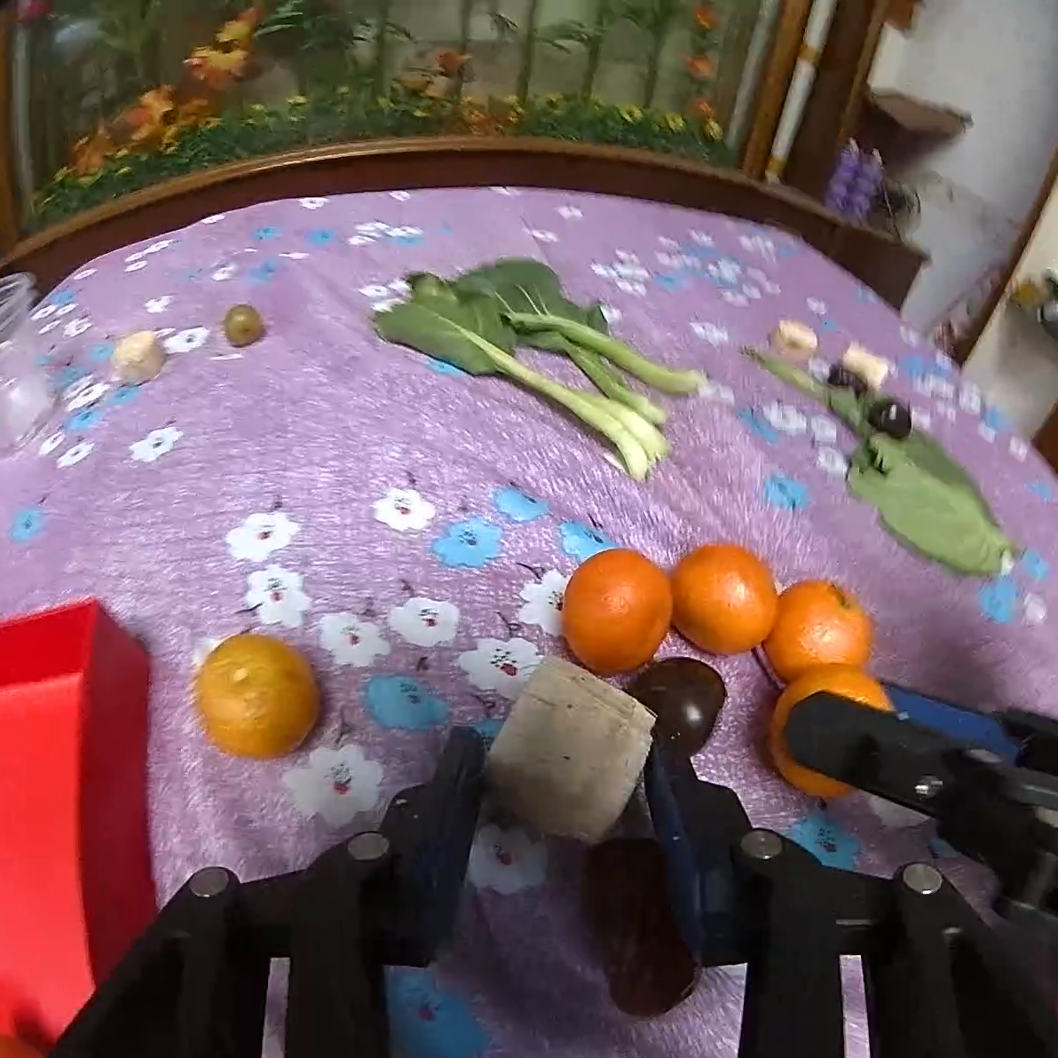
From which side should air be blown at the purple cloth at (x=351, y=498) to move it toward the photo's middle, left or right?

left

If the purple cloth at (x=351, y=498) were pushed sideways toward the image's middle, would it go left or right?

right

